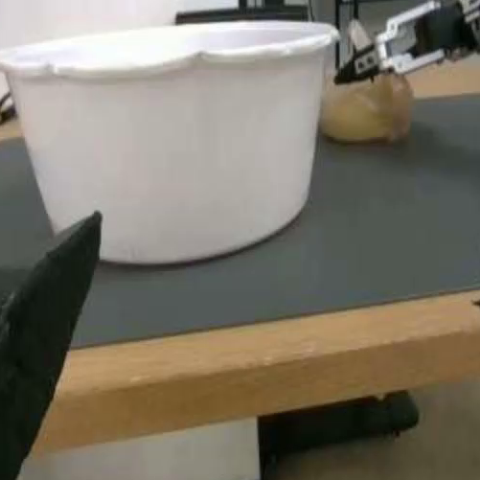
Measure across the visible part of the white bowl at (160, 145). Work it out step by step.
Physical size ≈ 17.9 cm
Opposite edges: (30, 157), (315, 131)
Size in the image = √((315 − 30)² + (157 − 131)²) = 286 px
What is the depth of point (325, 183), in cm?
39.0
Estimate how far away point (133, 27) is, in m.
0.790
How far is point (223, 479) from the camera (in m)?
1.106
